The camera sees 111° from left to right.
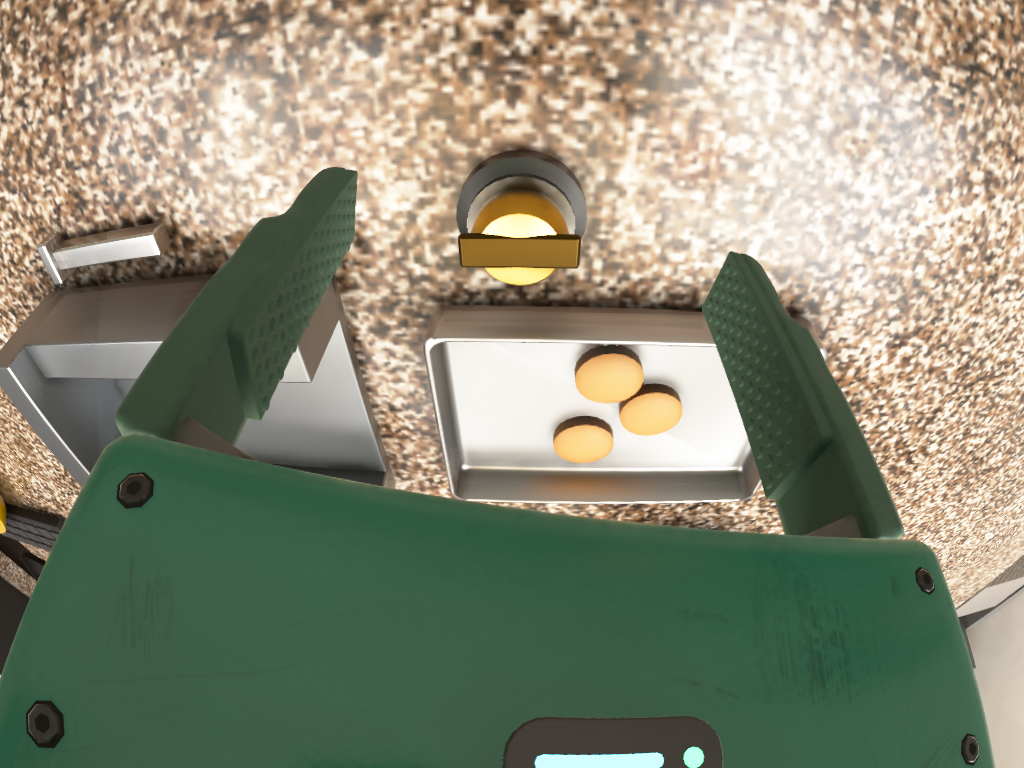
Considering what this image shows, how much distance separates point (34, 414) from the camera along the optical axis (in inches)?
9.77

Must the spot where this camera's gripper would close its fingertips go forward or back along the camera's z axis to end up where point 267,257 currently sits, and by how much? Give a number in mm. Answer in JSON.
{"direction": "back", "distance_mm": 49}

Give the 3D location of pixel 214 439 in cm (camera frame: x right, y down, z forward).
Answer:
(-4.2, 0.8, 6.6)

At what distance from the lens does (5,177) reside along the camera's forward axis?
20.9 cm

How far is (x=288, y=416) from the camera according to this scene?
339 mm

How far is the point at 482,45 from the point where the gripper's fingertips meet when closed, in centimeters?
11.0

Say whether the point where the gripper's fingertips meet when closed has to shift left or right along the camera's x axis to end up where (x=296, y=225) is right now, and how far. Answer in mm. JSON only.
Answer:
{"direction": "left", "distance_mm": 54}

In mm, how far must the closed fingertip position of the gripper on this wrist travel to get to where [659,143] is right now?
113

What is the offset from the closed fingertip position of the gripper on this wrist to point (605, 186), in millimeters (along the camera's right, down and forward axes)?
(34, -51, 88)

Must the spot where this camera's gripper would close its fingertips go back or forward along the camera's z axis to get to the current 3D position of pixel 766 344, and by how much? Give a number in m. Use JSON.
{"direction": "back", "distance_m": 0.027}

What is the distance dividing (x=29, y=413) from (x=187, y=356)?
32.7cm

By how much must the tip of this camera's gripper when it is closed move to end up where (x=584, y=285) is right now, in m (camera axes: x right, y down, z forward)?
(0.029, -0.011, 0.128)

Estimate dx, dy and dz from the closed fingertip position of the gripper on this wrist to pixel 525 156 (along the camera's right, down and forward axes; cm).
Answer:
(-0.3, -5.8, 7.1)

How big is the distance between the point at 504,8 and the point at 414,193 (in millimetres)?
96

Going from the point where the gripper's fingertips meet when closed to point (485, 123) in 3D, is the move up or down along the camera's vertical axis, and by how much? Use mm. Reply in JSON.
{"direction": "up", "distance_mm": 73}

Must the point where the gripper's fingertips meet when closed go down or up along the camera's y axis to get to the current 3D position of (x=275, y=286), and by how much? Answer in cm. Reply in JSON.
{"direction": "down", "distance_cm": 2.2}

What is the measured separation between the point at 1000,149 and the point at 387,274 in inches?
13.80

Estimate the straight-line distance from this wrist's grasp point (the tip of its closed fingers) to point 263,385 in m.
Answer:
0.085

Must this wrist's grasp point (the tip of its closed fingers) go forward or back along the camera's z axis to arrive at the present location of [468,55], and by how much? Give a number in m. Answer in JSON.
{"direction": "forward", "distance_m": 0.048}

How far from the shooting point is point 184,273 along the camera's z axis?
26.8 centimetres
